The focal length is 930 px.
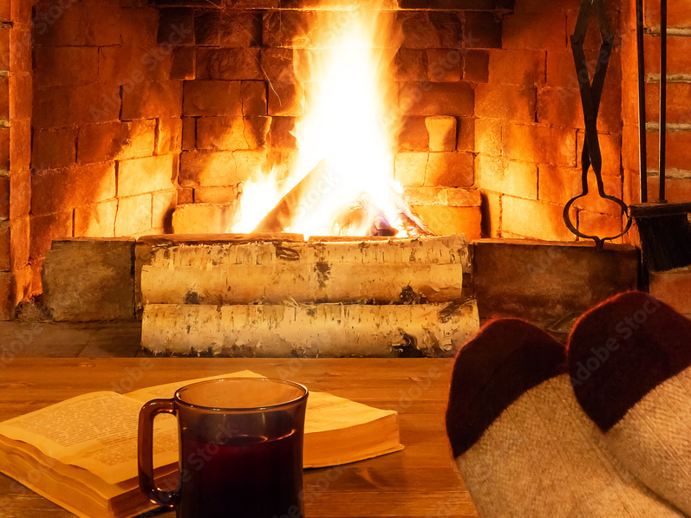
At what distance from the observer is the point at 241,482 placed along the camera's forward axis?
56 centimetres

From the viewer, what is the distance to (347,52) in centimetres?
249

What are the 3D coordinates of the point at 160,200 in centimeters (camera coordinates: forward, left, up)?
(254, 50, 16)

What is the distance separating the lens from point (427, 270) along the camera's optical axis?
158 cm

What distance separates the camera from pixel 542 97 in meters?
2.34

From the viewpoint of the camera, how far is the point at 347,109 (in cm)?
253

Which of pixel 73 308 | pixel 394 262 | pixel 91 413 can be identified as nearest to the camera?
pixel 91 413

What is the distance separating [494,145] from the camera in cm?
253

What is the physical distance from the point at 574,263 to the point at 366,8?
99cm

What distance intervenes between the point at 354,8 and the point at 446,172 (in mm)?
519

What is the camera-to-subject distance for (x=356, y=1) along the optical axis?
8.00ft

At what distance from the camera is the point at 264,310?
156 cm

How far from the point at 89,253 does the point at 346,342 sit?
24.6 inches

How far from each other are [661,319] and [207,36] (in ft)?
6.75

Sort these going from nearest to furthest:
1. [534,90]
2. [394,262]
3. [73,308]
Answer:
[394,262]
[73,308]
[534,90]

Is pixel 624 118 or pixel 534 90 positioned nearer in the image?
pixel 624 118

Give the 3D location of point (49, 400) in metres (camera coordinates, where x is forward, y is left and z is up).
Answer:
(0.84, 0.26, -0.13)

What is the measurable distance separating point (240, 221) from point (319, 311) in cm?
110

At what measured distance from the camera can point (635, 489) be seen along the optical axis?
58 cm

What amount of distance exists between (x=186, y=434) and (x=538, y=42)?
198cm

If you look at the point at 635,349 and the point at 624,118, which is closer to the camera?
the point at 635,349

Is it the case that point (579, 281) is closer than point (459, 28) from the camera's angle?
Yes

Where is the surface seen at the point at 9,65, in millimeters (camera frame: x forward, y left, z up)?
(1820, 654, 378)
